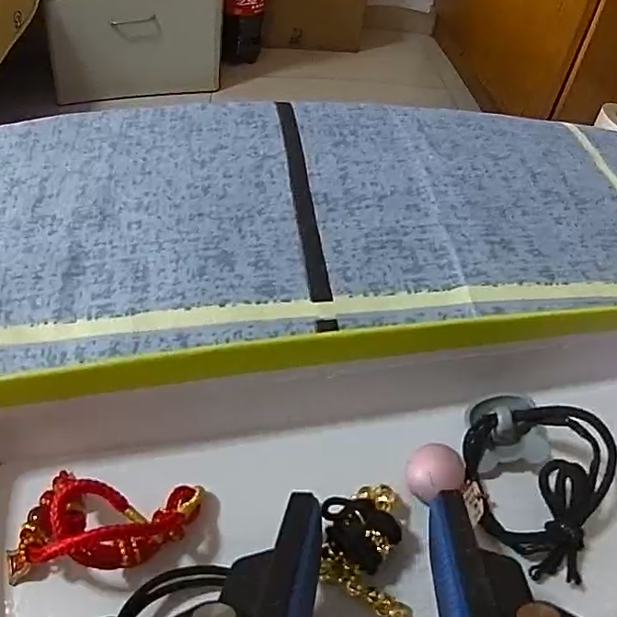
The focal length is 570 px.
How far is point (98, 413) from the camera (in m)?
0.124
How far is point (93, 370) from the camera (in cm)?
11.6
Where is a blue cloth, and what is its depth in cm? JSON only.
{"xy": [106, 219], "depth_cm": 18.4}
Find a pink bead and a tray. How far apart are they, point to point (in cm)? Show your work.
Pink bead: at (434, 472), depth ≈ 13.6 cm
Tray: at (290, 349), depth ≈ 13.1 cm
Gap across the image ≈ 4.5 cm
Depth gap = 13.6 - 13.1 = 0.5 cm
Straight-line distance = √(gap across the image² + depth gap²) = √(4.5² + 0.5²) = 4.5 cm
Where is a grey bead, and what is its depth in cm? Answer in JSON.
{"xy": [529, 458], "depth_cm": 15.4}
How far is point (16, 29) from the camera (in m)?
0.762
